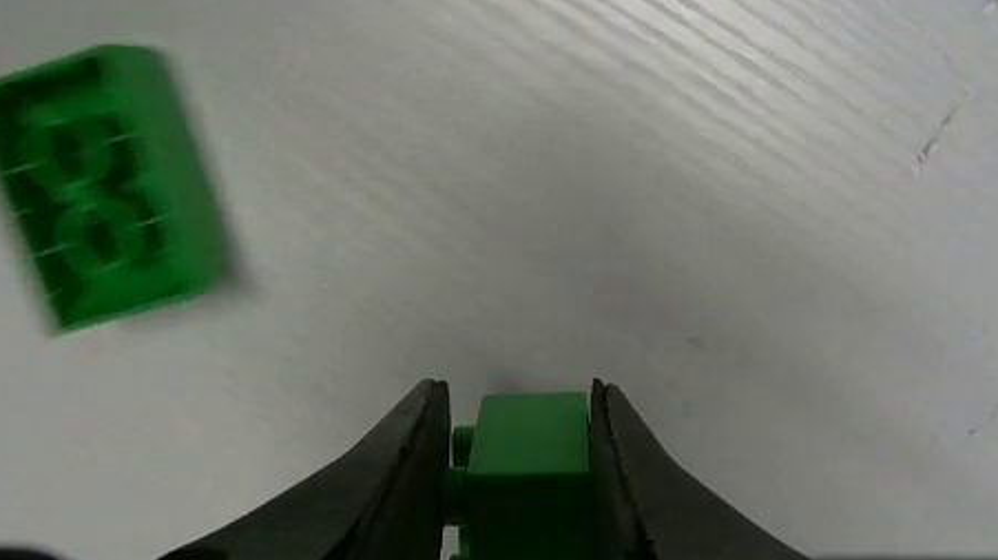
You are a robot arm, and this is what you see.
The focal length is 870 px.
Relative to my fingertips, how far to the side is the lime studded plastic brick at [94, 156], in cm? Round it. left 8
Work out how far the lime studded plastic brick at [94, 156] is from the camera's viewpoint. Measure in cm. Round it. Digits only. 16
